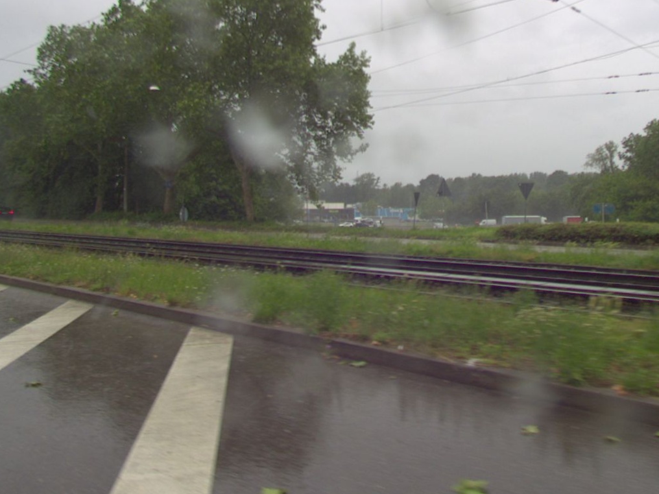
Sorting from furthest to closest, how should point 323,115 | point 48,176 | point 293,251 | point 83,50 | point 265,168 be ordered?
point 48,176 > point 83,50 > point 265,168 > point 323,115 > point 293,251

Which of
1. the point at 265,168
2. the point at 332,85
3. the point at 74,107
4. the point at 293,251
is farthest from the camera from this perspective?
the point at 74,107

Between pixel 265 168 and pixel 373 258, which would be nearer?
pixel 373 258

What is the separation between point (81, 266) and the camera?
39.3ft

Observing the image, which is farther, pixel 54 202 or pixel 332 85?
pixel 54 202

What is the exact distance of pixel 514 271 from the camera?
43.7ft

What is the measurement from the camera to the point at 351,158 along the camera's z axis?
155 ft

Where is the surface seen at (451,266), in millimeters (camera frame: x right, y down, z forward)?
(2733, 415, 14409)

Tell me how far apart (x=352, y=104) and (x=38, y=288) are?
32983 millimetres

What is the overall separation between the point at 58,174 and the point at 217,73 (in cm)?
3290

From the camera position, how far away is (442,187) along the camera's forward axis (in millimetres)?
36319

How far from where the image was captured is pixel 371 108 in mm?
42552

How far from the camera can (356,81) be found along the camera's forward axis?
4253cm

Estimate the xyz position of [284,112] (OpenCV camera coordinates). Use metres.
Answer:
(-3.24, -9.51, 46.75)

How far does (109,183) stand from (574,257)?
59.4 metres

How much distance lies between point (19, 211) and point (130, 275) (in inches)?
2816

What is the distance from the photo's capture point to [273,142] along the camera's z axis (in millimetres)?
50599

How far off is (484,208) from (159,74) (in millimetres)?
27067

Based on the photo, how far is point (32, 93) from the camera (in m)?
61.7

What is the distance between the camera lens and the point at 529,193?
38382mm

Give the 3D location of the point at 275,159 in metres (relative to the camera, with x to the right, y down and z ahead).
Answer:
(-4.63, -7.53, 56.76)

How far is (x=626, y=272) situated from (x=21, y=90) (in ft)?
198

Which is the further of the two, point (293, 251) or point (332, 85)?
point (332, 85)
